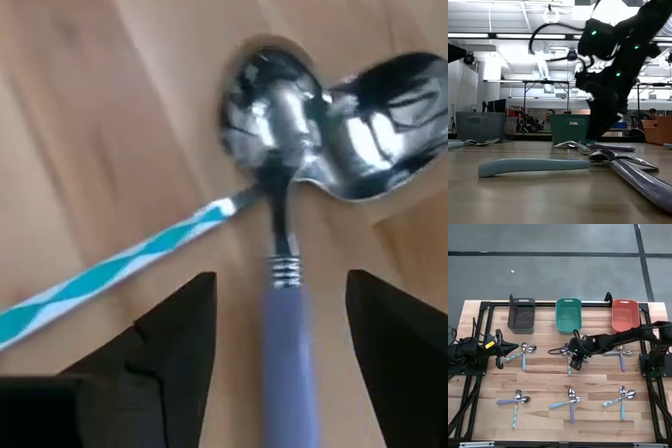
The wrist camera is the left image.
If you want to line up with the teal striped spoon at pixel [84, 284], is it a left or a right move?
Left.
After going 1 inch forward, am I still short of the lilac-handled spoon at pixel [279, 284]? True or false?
False.
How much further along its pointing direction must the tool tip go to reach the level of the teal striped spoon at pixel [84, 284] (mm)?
12 millimeters.
